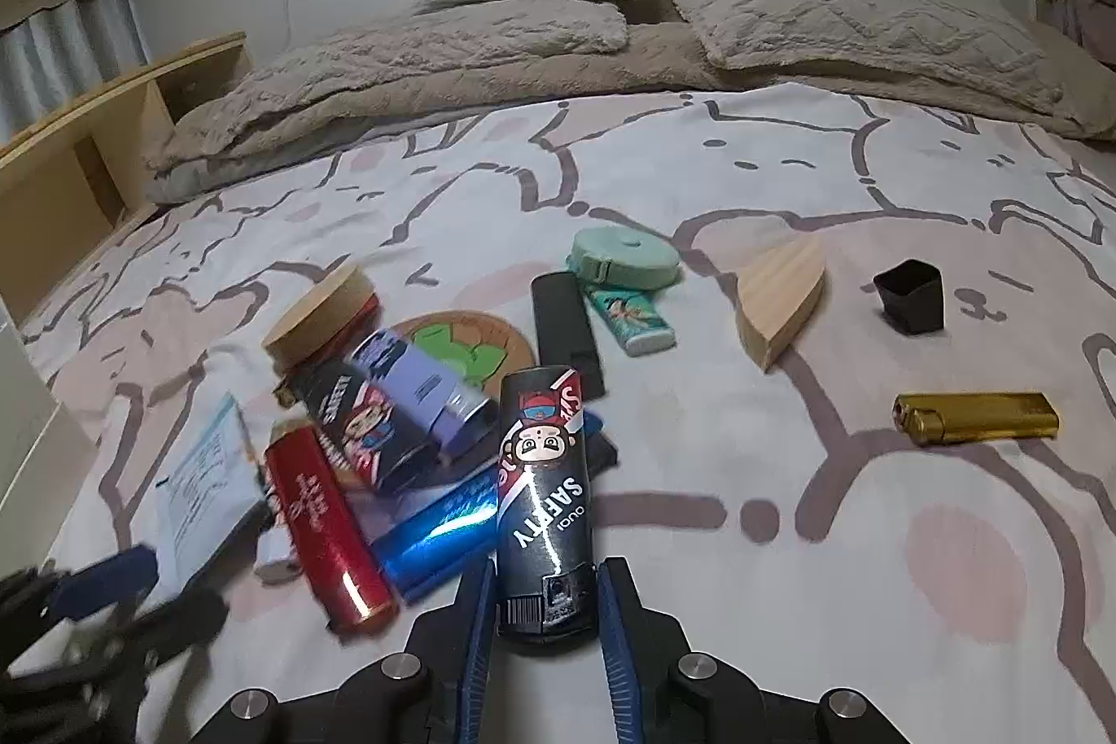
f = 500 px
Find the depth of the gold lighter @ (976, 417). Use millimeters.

127 millimeters

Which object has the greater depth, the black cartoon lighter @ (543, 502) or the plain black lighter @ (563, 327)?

The plain black lighter

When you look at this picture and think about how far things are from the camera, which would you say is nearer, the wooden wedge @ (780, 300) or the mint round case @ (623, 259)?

The wooden wedge

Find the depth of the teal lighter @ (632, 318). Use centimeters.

19.1 centimeters

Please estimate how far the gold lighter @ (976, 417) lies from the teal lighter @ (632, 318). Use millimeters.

138 millimeters

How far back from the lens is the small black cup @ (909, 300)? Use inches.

6.3 inches

